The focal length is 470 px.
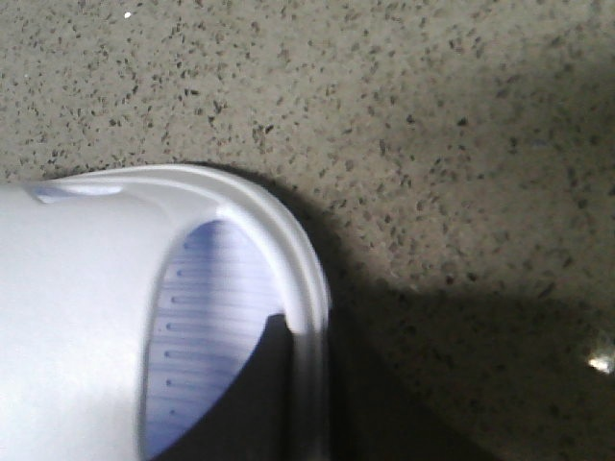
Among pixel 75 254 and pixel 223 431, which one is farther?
pixel 75 254

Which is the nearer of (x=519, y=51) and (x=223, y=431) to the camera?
(x=223, y=431)

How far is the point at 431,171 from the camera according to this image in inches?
5.08

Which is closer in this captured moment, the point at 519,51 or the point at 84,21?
the point at 519,51

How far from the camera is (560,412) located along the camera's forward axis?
0.112 metres

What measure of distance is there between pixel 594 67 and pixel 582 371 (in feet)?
0.239

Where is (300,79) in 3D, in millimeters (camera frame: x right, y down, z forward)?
(-3, -44, 148)

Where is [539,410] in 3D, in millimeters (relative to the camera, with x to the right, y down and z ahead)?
(55, 46, 114)

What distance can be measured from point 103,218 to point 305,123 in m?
0.065

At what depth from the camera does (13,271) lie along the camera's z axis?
0.128 metres

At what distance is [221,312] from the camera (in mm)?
136

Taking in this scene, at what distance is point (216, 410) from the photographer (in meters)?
0.075

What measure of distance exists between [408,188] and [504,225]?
1.05 inches

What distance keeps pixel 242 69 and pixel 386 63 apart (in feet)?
0.162

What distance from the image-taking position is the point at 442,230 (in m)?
0.127

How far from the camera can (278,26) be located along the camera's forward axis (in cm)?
15.3

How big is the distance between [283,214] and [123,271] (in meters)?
0.044

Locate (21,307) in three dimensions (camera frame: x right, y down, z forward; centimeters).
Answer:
(-7.6, 2.3, 12.4)

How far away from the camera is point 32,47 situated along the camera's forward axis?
0.201 metres

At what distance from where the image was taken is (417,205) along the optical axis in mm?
130

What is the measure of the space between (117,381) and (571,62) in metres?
0.136

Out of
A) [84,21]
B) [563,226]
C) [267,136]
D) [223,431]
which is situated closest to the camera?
[223,431]

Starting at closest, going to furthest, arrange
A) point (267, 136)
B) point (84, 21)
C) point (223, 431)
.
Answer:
1. point (223, 431)
2. point (267, 136)
3. point (84, 21)
